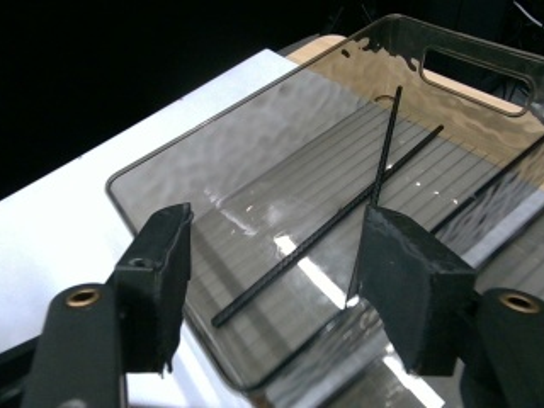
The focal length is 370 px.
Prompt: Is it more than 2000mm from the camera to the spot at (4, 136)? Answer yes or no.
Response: No

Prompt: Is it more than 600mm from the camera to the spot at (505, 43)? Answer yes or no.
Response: Yes

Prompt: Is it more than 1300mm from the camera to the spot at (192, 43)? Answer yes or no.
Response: No

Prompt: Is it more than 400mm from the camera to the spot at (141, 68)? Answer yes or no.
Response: Yes

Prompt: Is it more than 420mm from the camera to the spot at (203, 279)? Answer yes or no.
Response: No

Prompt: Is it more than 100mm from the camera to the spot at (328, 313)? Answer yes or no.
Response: Yes

